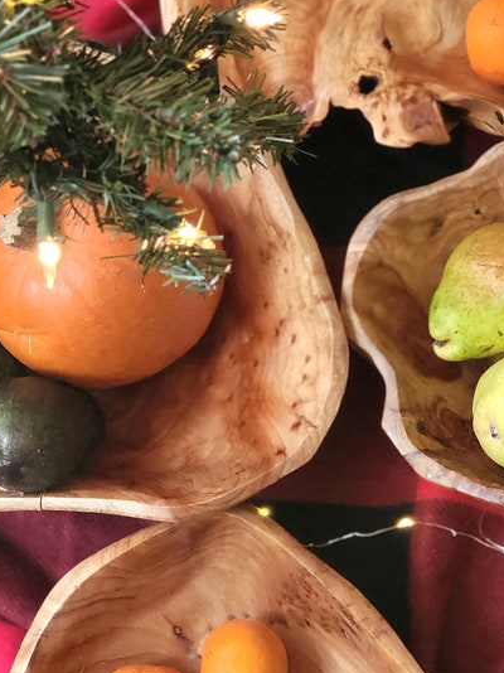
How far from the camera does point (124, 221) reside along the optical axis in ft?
1.89

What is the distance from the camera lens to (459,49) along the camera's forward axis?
2.85 ft

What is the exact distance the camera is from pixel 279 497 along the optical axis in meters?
0.88

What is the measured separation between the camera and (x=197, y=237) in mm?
596

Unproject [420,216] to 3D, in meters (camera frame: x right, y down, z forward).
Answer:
(0.14, -0.10, 0.79)

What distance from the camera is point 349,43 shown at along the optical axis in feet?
2.81

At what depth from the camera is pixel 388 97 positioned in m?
0.80

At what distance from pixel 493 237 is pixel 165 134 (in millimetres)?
331

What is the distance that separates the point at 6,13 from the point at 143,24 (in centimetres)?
50

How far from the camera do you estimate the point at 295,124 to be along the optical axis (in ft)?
1.97

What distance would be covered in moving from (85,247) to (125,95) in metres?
0.19

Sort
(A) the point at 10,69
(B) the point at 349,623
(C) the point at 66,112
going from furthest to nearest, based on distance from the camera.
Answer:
(B) the point at 349,623 → (C) the point at 66,112 → (A) the point at 10,69

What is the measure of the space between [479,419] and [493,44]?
11.9 inches

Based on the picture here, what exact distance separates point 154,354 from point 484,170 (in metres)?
0.30

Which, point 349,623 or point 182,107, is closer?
point 182,107

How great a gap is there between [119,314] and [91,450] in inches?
5.7

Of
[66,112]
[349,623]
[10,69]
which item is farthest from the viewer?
[349,623]

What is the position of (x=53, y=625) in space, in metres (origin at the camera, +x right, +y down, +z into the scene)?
(-0.15, 0.22, 0.75)

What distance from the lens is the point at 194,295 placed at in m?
0.74

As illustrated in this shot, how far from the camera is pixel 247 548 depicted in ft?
2.60

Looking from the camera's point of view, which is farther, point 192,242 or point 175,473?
point 175,473

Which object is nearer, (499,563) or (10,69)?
(10,69)

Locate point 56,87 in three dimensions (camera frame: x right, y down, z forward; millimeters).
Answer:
(-100, -128, 512)
